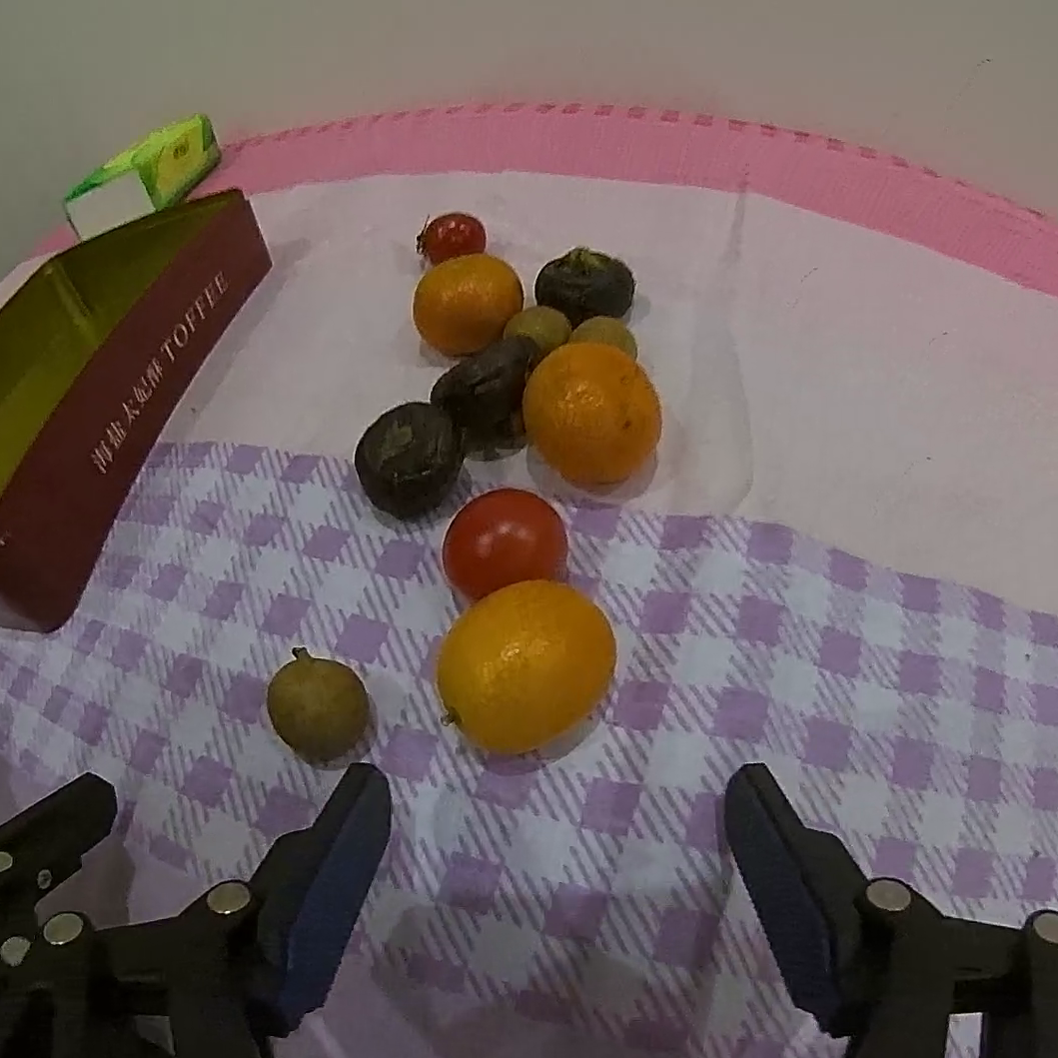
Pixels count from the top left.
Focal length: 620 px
<question>How wide must the gripper open to fit around the orange citrus (mm)? Roughly is fine.</question>
<answer>My estimate is 41 millimeters.</answer>
<question>Say the depth of the counter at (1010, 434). I need it in mm. Roughly is fine.</question>
<answer>I'd say 193 millimeters.</answer>
<question>Looking at this photo, what's the depth of the tomato (mm)? Roughly is fine.</question>
<answer>It's about 147 millimeters away.</answer>
<question>Now find how far the tomato at (505, 542) is from the small brown fruit at (318, 704). I need it in mm. Roughly is fine.</question>
<answer>approx 58 millimeters</answer>
